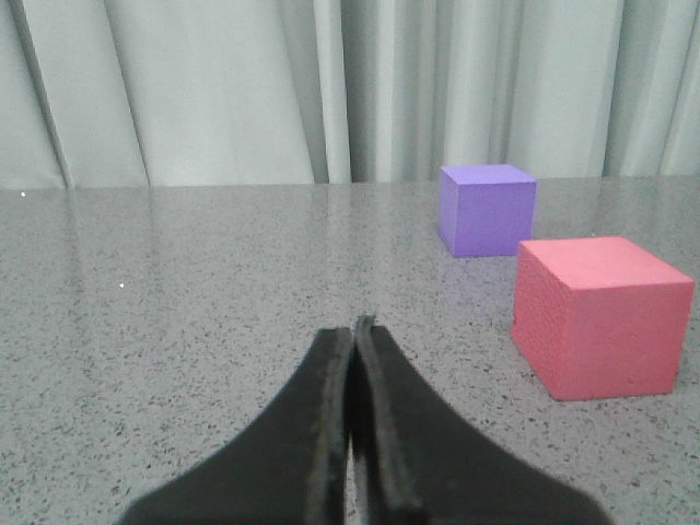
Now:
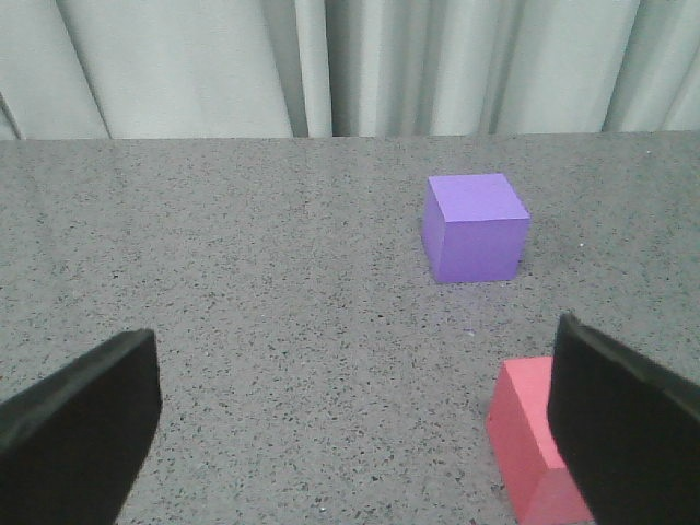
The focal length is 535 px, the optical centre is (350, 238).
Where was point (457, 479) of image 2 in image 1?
[485, 370]
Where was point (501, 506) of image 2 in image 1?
[533, 387]
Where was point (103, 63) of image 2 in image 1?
[152, 117]
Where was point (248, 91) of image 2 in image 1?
[276, 140]
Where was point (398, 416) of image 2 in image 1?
[421, 332]
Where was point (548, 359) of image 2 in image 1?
[564, 240]
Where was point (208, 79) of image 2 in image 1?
[241, 129]
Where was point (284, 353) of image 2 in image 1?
[309, 297]
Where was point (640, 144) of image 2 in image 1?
[640, 182]
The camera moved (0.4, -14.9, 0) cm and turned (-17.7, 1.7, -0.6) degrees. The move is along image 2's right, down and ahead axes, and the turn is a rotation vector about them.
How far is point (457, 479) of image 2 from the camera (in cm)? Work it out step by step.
In image 1: (485, 370)
Lens distortion: small
Without the rotation = (485, 370) rotated by (17.7, -1.7, 0.6) degrees = (464, 203)
Parallax in y = 203 − 479 = -276 px
Pixels from centre = 203 − 238 = -35 px
Depth = (focal length × move down − pixels from centre × move ahead) ÷ parallax = (535 × (-14.9) − (-35) × 0) ÷ (-276) = (-7971.5 − 0) ÷ (-276) = -7971.5 ÷ (-276) = 28.9 cm
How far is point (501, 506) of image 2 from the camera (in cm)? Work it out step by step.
In image 1: (533, 387)
Lens distortion: small
Without the rotation = (533, 387) rotated by (17.7, -1.7, 0.6) degrees = (508, 219)
Parallax in y = 219 − 506 = -287 px
Pixels from centre = 219 − 238 = -19 px
Depth = (focal length × move down − pixels from centre × move ahead) ÷ parallax = (535 × (-14.9) − (-19) × 0) ÷ (-287) = (-7971.5 − 0) ÷ (-287) = -7971.5 ÷ (-287) = 27.8 cm
